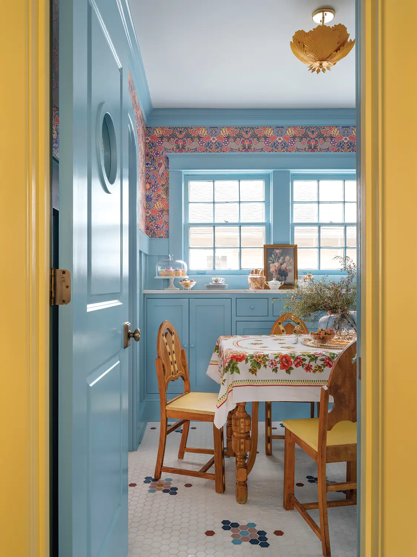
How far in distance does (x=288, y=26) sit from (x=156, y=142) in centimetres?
184

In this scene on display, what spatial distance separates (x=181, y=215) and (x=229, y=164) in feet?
2.44

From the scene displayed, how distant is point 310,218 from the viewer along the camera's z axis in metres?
4.44

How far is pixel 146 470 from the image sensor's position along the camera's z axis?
2.68m

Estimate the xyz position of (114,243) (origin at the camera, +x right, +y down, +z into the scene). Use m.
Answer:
(-0.36, -0.13, 1.51)

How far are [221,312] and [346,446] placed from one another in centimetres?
200

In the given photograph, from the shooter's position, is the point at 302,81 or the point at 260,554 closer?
the point at 260,554

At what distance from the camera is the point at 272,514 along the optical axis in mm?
2146

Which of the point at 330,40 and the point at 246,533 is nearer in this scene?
the point at 246,533

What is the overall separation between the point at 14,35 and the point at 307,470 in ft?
9.15

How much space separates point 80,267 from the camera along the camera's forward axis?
109cm

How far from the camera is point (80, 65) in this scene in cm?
109

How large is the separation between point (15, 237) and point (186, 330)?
2.90 m

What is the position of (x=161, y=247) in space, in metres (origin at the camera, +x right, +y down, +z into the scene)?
(-0.50, -0.34, 4.25)

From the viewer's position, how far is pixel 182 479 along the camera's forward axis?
257cm

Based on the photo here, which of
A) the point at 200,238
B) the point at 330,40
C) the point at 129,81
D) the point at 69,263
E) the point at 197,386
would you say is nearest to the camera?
the point at 69,263

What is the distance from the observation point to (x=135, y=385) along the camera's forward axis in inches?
122

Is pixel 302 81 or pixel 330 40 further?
pixel 302 81

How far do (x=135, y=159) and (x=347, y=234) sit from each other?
255cm

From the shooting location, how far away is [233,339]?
2807 millimetres

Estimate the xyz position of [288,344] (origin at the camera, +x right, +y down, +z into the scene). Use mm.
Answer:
(529, 430, 2607)

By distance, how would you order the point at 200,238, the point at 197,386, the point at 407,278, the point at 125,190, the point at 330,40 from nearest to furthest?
1. the point at 407,278
2. the point at 125,190
3. the point at 330,40
4. the point at 197,386
5. the point at 200,238

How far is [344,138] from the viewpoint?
13.9ft
